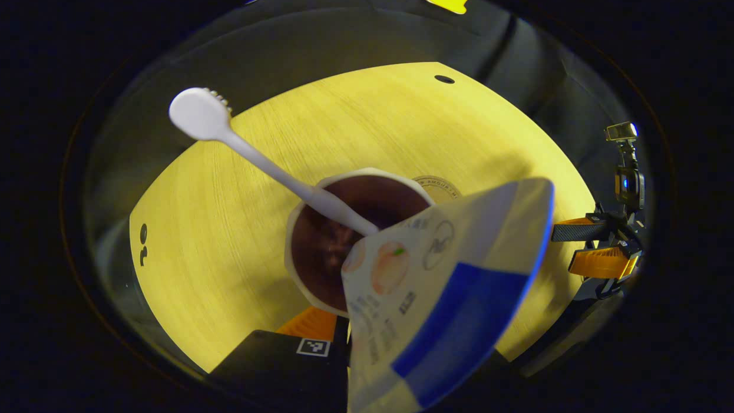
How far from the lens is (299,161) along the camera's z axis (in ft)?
0.788

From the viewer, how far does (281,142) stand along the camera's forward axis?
25.2 cm

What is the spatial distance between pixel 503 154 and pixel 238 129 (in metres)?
0.484

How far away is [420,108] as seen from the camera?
284 millimetres

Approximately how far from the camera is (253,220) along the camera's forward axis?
0.209m

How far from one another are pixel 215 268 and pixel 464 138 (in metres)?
0.437

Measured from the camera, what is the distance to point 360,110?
27.7 centimetres

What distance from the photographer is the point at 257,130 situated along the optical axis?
0.264 m

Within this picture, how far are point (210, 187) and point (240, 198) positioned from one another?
0.267 feet

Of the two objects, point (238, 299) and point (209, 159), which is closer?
point (238, 299)

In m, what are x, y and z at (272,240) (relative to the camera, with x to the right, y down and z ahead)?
(-0.113, 0.045, 0.202)

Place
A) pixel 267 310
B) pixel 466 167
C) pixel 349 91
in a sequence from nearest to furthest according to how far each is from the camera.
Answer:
pixel 267 310, pixel 466 167, pixel 349 91

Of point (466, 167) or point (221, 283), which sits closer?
point (221, 283)

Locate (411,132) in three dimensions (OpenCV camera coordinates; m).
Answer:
(0.068, -0.128, 0.261)

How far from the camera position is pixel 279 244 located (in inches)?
7.90

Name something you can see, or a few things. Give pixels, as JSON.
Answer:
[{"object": "toothbrush", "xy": [250, 152]}, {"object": "toothpaste", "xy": [445, 300]}]

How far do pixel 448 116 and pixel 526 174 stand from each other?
18.5 centimetres

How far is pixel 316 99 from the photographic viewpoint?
11.38 inches
